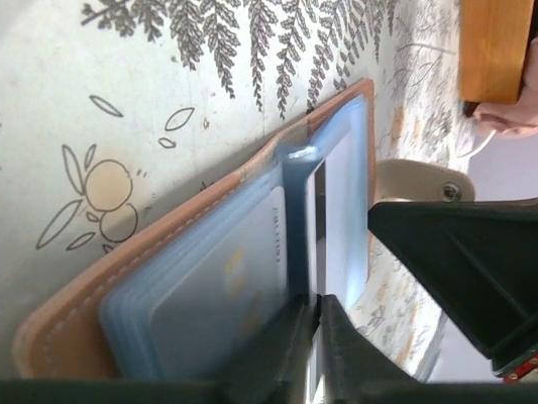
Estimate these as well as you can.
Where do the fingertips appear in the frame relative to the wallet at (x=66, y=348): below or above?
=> above
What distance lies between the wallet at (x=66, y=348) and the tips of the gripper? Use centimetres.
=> 8.8 centimetres
